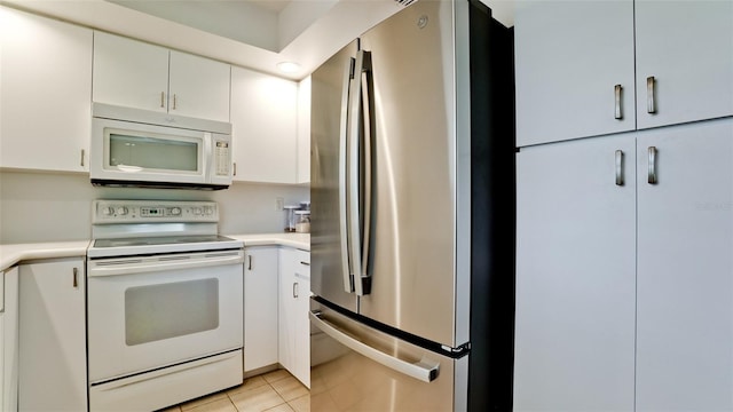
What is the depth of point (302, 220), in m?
2.875
